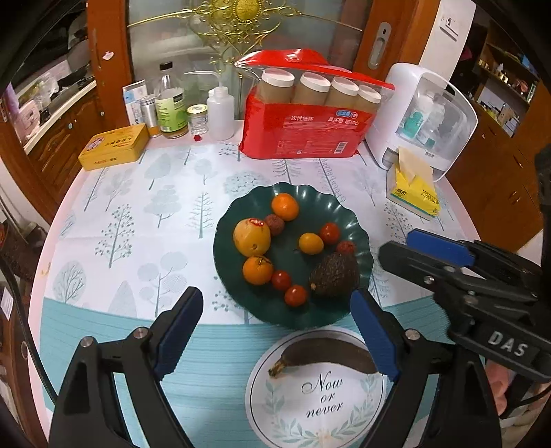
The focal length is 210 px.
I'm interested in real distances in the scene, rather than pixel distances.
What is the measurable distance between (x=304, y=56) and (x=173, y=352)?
42.0cm

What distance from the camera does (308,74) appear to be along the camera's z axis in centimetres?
29.2

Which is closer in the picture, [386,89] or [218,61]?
[386,89]

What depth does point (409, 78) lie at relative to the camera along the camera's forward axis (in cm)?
28.7

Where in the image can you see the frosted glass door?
(193, 37)

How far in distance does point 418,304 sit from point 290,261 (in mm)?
251

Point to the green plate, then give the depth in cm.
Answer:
(305,217), 35.8 cm

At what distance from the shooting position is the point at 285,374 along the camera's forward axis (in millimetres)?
230

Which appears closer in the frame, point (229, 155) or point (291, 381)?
point (291, 381)

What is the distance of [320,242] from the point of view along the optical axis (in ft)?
0.998

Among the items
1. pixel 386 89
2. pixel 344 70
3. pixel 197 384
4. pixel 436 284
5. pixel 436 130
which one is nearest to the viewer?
pixel 436 284

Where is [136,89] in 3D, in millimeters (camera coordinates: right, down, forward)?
(-358, -374, 366)

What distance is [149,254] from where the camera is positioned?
29.1 centimetres

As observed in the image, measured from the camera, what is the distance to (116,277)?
260 mm

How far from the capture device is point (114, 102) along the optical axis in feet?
1.257

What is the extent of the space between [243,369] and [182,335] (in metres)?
0.190

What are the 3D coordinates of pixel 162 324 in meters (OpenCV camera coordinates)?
(-0.050, 0.040, 0.079)

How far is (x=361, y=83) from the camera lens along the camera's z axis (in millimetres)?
317

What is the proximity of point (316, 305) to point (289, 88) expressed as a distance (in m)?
0.343
